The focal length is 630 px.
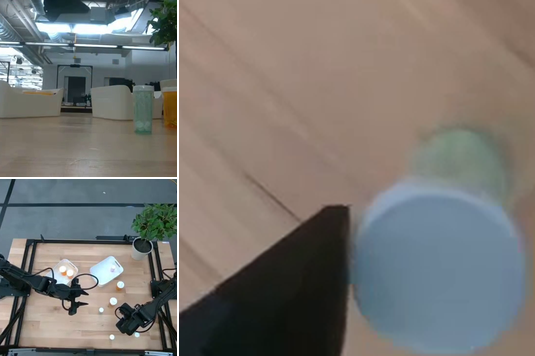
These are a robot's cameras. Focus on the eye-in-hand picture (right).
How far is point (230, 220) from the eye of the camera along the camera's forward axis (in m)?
0.169

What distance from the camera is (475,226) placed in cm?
9.1

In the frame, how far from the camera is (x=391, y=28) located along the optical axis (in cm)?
14.7

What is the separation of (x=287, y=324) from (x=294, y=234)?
2.5 centimetres

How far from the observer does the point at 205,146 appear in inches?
6.51

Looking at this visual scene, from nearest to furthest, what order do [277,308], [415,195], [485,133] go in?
[277,308], [415,195], [485,133]

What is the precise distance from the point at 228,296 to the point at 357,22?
9.2 centimetres

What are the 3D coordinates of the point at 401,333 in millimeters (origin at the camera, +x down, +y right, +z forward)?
(23, 7, 98)

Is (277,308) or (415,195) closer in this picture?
(277,308)

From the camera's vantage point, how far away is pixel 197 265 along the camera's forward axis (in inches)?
6.88

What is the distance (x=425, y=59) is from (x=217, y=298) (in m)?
0.091

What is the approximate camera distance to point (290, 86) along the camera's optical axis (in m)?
0.156

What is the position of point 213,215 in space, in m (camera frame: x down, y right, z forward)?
(0.009, -0.037, 0.170)

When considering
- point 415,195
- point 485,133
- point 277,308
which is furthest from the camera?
point 485,133

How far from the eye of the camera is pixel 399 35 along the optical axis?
0.484 feet

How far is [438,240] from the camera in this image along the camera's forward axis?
0.305 feet

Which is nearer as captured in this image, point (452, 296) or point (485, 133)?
point (452, 296)

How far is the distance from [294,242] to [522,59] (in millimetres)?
79

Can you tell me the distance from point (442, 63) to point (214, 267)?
81 millimetres

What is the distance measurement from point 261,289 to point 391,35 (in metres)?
0.088

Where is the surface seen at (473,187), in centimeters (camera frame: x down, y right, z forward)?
(0.1, 1.7, 9.3)

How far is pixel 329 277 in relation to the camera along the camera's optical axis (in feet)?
0.285

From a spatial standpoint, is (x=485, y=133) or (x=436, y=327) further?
(x=485, y=133)
